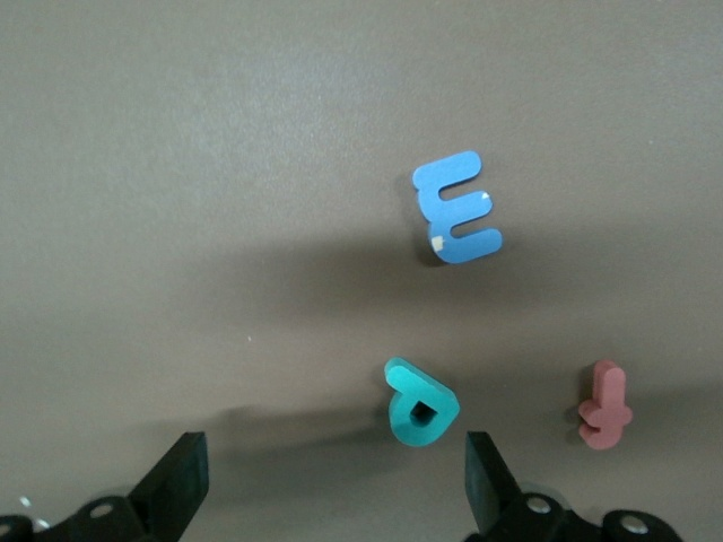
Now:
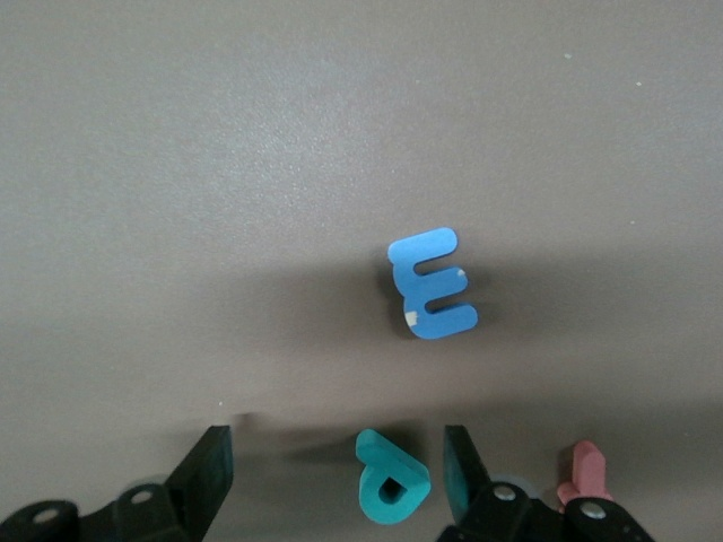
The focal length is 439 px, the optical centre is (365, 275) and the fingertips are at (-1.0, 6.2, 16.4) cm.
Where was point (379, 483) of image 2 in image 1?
[409, 408]
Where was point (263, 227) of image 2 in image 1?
[285, 159]
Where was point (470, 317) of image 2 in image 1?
[495, 241]
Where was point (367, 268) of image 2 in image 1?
[392, 195]
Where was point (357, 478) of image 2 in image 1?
[387, 404]
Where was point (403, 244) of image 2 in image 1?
[428, 169]
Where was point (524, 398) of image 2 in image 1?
[547, 319]
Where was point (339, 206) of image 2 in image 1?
[361, 134]
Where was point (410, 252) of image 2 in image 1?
[435, 177]
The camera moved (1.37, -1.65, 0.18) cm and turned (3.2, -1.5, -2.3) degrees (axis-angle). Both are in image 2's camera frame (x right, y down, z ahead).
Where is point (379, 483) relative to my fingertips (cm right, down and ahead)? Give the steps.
Same point in image 1: (409, 408)
Lens distortion: small
Without the rotation = (409, 408) rotated by (-3.2, 1.5, 2.3) degrees = (416, 438)
Shift in y = 438 − 483 = -45 px
Pixels from centre = 438 − 275 = 163 px
Depth = (focal length × move down − pixels from centre × move ahead) / shift = (439 × (-1.65) − 163 × 0.18) / (-45) = (-724.35 − 29.34) / (-45) = -753.69 / (-45) = 16.7 cm
Right of the camera = (x − centre x) × depth / focal length = (379 − 365) × 16.7 / 439 = 0.5 cm
Down from the camera = (y − centre y) × depth / focal length = (483 − 275) × 16.7 / 439 = 7.9 cm
From the fingertips = (right, down, depth) − fingertips = (0.5, 7.9, 16.7) − (-1.0, 6.2, 16.4) = (1.5, 1.7, 0.3) cm
Is that point where the fingertips would close? maybe
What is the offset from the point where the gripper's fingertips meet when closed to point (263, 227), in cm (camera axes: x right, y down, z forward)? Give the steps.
Same point in image 1: (285, 159)
Lens distortion: small
Without the rotation = (285, 159) rotated by (-3.2, 1.5, 2.3) degrees = (302, 182)
Shift in y = 182 − 227 = -45 px
Pixels from centre = 182 − 275 = -93 px
Depth = (focal length × move down − pixels from centre × move ahead) / shift = (439 × (-1.65) − (-93) × 0.18) / (-45) = (-724.35 − (-16.74)) / (-45) = -707.61 / (-45) = 15.7 cm
Right of the camera = (x − centre x) × depth / focal length = (263 − 365) × 15.7 / 439 = -3.6 cm
Down from the camera = (y − centre y) × depth / focal length = (227 − 275) × 15.7 / 439 = -1.7 cm
From the fingertips = (right, down, depth) − fingertips = (-3.6, -1.7, 15.7) − (-1.0, 6.2, 16.4) = (-2.6, -7.9, -0.7) cm
Is that point where the fingertips would close? no
